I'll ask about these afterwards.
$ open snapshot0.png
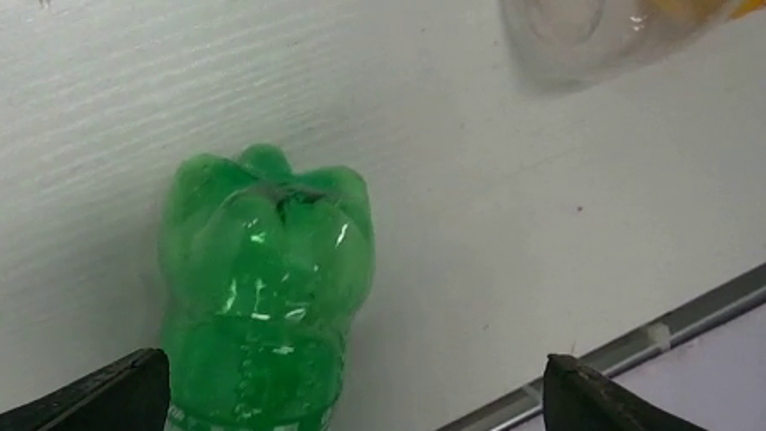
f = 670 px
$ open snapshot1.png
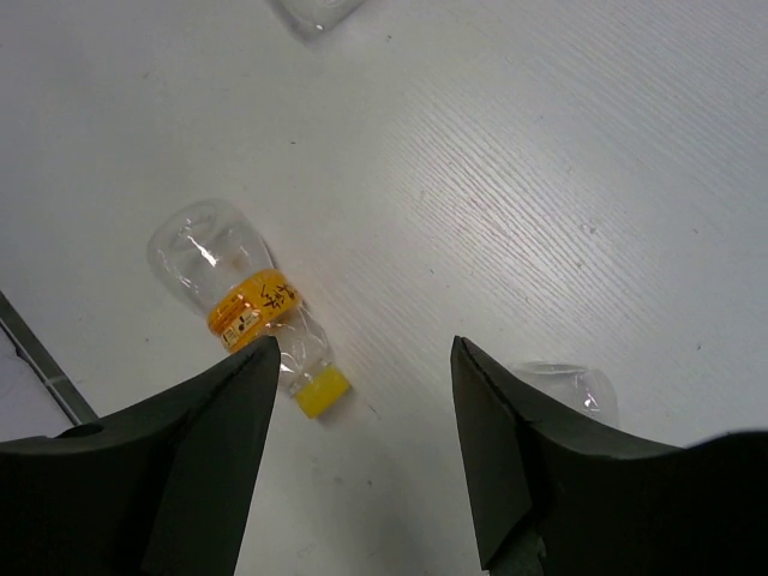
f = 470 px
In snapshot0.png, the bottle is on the left.
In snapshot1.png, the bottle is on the left.
